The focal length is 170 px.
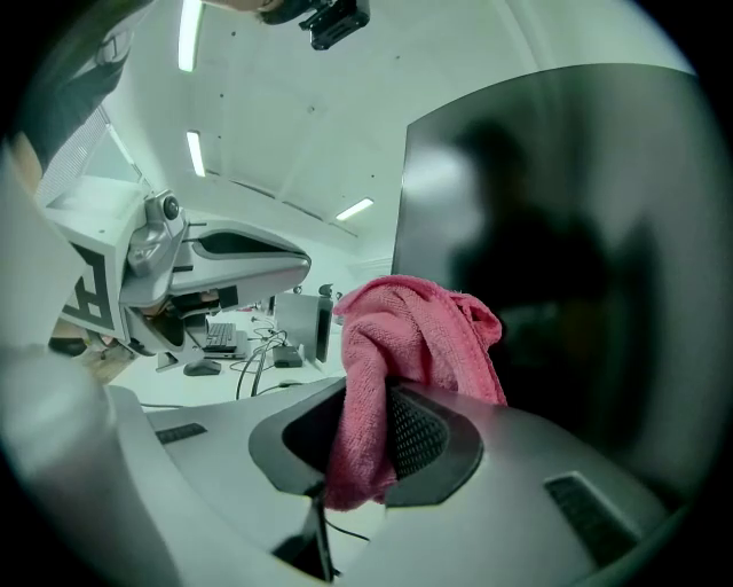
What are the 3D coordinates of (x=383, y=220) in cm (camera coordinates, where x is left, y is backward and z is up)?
(-46.0, -450.7, 204.3)

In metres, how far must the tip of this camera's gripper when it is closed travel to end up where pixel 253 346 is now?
0.723

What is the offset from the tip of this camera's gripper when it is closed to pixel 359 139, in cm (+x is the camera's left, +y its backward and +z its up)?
(10.4, -201.9, 244.6)

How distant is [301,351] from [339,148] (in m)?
3.159

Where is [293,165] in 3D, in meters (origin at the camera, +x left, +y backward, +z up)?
(1.422, -2.788, 2.546)

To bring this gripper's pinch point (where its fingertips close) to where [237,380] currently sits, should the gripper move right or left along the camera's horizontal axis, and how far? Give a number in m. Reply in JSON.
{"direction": "left", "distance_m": 0.333}

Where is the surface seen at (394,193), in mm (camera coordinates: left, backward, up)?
(-592, -3300, 2142)

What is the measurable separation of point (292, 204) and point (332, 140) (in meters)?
2.520

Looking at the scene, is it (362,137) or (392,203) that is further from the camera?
(392,203)

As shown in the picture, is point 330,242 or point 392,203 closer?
point 392,203

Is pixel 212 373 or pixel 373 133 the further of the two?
pixel 373 133

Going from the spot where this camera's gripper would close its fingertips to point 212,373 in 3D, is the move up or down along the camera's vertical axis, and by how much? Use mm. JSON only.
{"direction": "down", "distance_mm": 155}

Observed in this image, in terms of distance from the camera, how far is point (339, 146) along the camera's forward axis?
7.515 ft

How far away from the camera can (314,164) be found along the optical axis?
108.38 inches

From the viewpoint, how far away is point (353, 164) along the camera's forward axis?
2689 mm

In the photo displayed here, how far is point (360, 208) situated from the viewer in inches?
125.64

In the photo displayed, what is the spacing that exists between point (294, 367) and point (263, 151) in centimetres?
386.6

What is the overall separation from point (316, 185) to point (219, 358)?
3999 millimetres

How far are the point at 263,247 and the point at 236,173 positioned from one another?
16.215 feet

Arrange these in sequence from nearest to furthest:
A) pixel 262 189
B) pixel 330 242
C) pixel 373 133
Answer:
pixel 373 133
pixel 262 189
pixel 330 242

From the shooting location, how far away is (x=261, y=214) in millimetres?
3835

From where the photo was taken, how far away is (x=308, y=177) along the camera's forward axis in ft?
10.245

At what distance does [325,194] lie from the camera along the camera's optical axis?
369.5 cm

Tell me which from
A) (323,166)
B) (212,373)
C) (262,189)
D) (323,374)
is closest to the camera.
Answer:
(212,373)

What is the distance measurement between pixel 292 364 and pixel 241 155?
13.956 ft

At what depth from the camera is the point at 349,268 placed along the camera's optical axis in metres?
5.679

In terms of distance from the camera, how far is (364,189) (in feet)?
11.063
